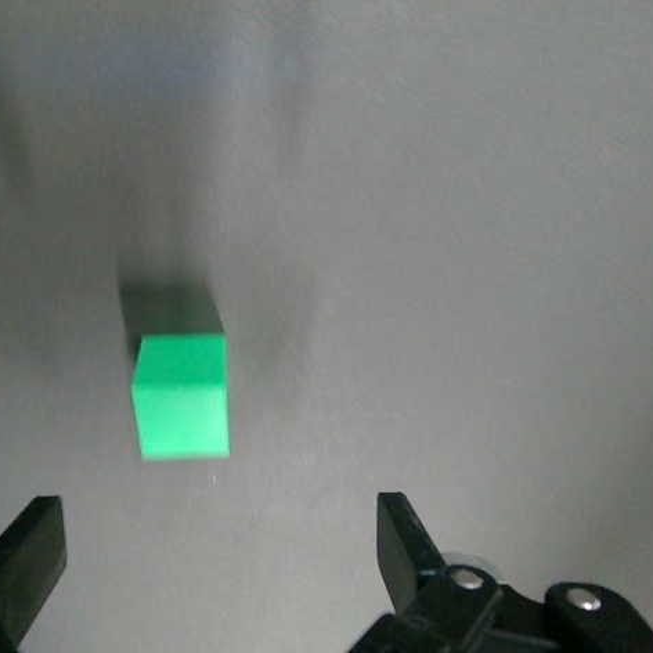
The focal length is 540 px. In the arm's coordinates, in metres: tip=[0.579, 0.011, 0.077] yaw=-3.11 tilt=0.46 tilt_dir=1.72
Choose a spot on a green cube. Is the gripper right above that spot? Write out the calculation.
Green cube: at (179, 383)
Spot straight below the gripper: (221, 425)
Gap right in the image ≈ -0.014 m
Gap up in the image ≈ 0.018 m
Image right, in the arm's axes = (cos(yaw), sin(yaw)) = (cos(-3.11), sin(-3.11)) = (-1.000, -0.032)
Image up, in the arm's axes = (-sin(yaw), cos(yaw)) = (0.032, -1.000)
Move = gap right · image right + gap up · image up = -0.014 · (-1.000, -0.032) + 0.018 · (0.032, -1.000) = (0.015, -0.018) m
Goal = tip + move = (0.579, 0.011) + (0.015, -0.018) = (0.594, -0.007) m
Distance to move = √(0.015² + (-0.018)²) = 0.023 m
Lined up (within 0.02 m)? 0.023 ≥ 0.02, so no
